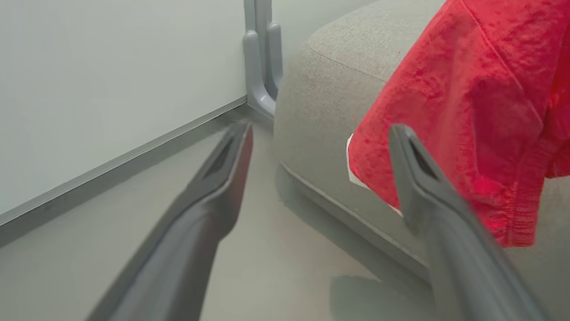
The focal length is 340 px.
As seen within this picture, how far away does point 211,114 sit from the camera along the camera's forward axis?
0.766 meters

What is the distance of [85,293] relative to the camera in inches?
21.62

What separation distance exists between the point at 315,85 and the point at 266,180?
0.993 ft

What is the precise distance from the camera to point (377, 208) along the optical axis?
1.554ft

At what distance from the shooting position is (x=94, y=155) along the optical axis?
61.6cm

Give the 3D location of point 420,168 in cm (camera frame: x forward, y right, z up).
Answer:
(8.5, 3.5, -0.2)

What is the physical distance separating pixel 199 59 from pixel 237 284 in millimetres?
415

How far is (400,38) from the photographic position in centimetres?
44.0

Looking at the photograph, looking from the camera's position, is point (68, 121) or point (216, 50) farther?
point (216, 50)

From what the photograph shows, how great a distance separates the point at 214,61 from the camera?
2.271 feet

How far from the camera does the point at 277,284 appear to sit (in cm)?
56.5

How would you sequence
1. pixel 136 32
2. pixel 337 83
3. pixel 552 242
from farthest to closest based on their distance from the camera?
1. pixel 136 32
2. pixel 337 83
3. pixel 552 242

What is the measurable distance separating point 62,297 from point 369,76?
0.550 meters

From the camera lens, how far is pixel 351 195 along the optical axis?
0.499m

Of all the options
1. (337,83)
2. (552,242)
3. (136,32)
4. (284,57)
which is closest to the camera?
(552,242)

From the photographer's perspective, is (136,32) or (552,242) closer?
(552,242)

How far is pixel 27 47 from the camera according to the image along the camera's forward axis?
455 mm

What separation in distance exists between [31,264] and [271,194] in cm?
40.6

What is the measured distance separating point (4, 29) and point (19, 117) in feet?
0.421

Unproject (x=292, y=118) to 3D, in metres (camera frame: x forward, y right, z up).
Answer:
(0.518, 0.012, 0.066)

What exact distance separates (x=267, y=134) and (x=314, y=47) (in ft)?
1.205

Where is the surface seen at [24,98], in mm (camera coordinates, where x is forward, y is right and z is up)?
(490, -369, 88)
